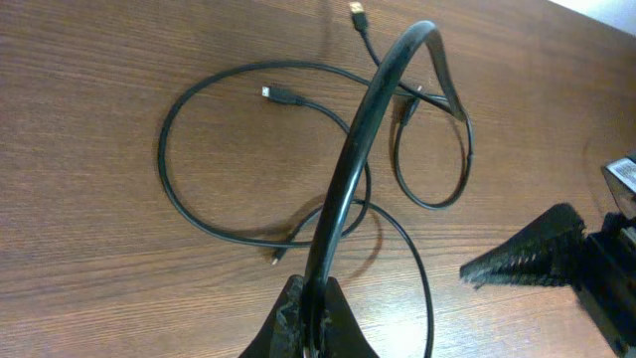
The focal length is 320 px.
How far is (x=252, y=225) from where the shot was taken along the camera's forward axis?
30.2 cm

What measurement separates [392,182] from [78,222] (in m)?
0.302

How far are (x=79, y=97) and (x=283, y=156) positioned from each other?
176mm

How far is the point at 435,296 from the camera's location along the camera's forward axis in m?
0.382

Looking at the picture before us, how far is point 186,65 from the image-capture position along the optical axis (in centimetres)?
29.5

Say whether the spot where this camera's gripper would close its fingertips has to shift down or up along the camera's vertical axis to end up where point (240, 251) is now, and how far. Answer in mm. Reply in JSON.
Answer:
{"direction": "down", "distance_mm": 32}

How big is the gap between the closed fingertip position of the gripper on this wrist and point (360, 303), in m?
0.265

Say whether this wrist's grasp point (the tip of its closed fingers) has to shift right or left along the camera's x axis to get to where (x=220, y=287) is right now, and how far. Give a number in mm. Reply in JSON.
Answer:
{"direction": "left", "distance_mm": 85}

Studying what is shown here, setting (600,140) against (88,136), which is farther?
(600,140)

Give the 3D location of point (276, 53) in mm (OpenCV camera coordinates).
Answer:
(-43, -132, 337)

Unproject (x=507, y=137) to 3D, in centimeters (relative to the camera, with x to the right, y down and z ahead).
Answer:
(28.3, -6.2, 47.9)

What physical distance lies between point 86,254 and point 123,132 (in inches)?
3.92

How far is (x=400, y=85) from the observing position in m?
0.400

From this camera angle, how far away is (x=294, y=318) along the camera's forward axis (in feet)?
0.224

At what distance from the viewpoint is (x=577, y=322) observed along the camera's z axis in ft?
1.623

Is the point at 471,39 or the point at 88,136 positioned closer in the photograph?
the point at 88,136

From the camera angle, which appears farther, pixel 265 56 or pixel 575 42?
pixel 575 42

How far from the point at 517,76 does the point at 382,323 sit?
0.439 m

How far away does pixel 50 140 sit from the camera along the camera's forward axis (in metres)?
0.244

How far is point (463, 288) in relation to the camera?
403 mm

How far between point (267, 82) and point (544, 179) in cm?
45.6

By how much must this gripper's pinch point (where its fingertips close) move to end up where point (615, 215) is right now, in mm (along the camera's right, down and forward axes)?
(183, -12, 100)

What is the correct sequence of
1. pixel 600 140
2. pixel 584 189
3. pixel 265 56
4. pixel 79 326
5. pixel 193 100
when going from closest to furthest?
pixel 79 326 < pixel 193 100 < pixel 265 56 < pixel 584 189 < pixel 600 140

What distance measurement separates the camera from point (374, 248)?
0.354 meters

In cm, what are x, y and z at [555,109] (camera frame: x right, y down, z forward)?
(40.5, -11.9, 54.6)

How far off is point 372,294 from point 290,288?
0.946 ft

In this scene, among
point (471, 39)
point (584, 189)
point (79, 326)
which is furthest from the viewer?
point (584, 189)
